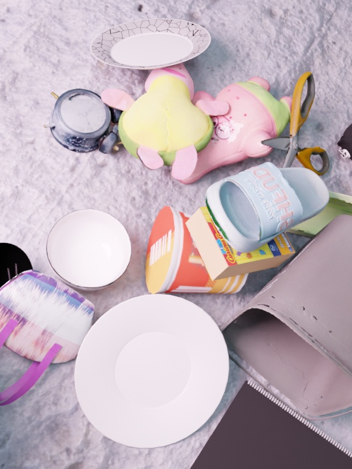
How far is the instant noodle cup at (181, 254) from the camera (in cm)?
86.0
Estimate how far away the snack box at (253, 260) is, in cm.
81.4
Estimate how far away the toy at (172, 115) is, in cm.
90.3
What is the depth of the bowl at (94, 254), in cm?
83.2
